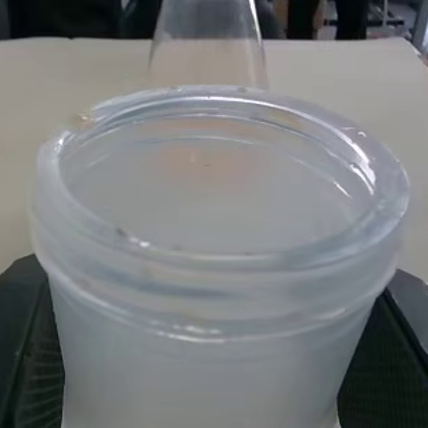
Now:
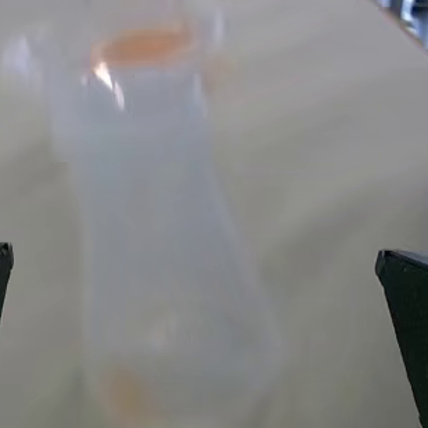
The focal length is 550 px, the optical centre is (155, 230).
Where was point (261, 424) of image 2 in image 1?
out of view
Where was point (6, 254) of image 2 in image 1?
on the gripper
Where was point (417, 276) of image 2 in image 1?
on the gripper
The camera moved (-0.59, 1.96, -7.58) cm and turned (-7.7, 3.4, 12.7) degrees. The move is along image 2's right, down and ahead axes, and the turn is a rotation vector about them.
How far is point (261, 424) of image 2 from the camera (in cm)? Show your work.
Same point in image 1: out of view, so can't triangulate
Depth by eye ~ 21.2 cm
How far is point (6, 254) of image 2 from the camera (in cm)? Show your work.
Same point in image 1: it moves with the camera, so can't triangulate
Depth by eye ~ 9.7 cm
